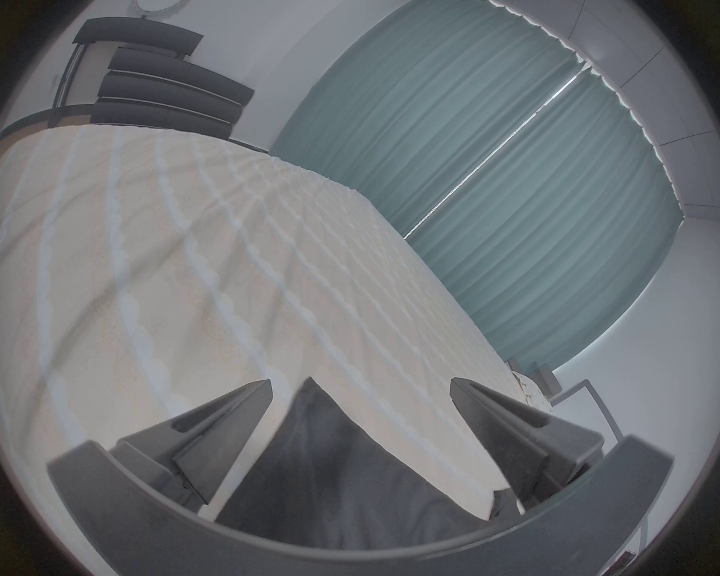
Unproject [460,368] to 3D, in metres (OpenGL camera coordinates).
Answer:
(0.260, -0.207, -0.445)

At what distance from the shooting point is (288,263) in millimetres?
260

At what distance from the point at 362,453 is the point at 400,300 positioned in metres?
0.341

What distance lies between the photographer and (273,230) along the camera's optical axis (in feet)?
0.929

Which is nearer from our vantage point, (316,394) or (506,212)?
(316,394)

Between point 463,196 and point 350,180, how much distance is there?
0.883 meters

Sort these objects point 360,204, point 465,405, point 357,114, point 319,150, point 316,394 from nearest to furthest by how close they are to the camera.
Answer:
point 465,405 < point 316,394 < point 360,204 < point 357,114 < point 319,150

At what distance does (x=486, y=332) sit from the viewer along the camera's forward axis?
1351mm

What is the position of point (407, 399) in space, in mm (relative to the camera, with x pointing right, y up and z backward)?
(67, -155, -245)

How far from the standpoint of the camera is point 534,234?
1.032 meters

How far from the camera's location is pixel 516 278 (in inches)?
45.79

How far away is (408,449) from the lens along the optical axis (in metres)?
0.186

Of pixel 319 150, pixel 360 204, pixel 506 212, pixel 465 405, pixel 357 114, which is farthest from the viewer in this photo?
pixel 319 150

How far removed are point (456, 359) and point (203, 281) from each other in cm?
54.9

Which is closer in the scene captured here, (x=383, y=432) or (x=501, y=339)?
(x=383, y=432)

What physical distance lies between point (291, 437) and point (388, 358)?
183 mm

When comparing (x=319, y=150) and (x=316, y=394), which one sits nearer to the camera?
(x=316, y=394)

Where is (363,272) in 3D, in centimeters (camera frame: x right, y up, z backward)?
(0.9, 3.4, -40.8)

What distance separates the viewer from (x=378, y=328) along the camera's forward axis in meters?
0.310

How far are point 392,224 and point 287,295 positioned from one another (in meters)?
1.348

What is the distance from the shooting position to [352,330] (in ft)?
0.862

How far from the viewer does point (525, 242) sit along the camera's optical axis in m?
1.074

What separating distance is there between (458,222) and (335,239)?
116.5 centimetres
